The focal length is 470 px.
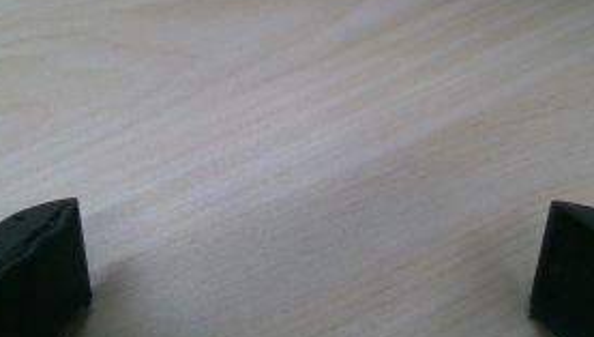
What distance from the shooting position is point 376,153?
0.117 meters

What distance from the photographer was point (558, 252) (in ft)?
0.270

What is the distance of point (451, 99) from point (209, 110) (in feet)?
0.210

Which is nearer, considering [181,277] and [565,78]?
[181,277]

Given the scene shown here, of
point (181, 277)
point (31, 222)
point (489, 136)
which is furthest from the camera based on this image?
point (489, 136)

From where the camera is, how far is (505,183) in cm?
11.6

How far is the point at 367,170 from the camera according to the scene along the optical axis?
0.115 metres

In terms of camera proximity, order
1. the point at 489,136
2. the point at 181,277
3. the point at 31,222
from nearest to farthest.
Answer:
the point at 31,222
the point at 181,277
the point at 489,136

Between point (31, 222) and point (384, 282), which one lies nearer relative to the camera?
point (31, 222)

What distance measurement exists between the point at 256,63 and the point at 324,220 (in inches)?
1.93

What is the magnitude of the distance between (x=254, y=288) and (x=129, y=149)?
0.154ft

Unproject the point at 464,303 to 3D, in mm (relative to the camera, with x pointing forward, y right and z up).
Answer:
(100, 36, -29)

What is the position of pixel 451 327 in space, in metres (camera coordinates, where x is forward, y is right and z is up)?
(0.098, 0.032, -0.033)

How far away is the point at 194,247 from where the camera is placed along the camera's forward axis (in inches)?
4.02

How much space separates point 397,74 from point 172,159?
0.065 meters

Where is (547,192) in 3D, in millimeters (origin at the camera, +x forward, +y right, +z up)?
(115, 60, -6)

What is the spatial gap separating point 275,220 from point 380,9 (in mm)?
74

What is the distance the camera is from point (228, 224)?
0.346 feet

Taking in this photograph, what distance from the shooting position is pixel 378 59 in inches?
5.20

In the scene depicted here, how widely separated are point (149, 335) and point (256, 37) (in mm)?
84

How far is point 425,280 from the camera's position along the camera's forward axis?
10.2 cm

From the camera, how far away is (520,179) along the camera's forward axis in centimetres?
11.7
